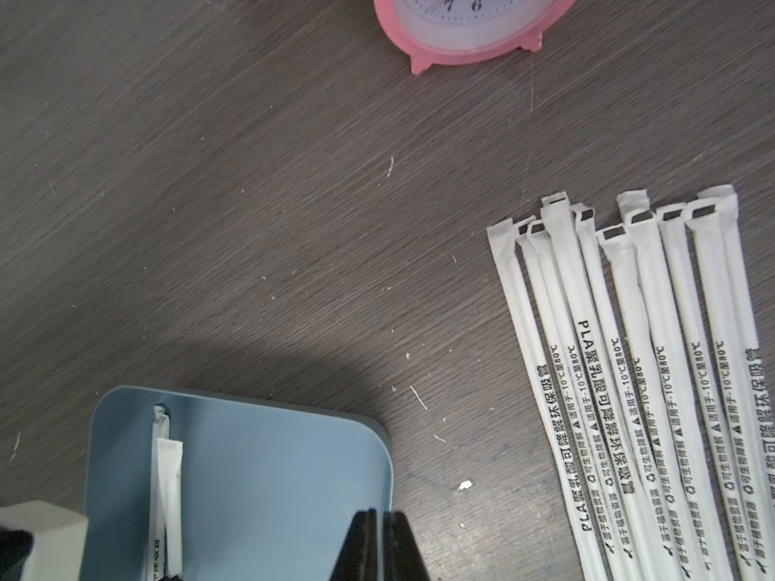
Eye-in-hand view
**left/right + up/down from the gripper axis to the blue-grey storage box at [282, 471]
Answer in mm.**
left: 72 mm / down: 98 mm

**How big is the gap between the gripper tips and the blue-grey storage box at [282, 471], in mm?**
162 mm

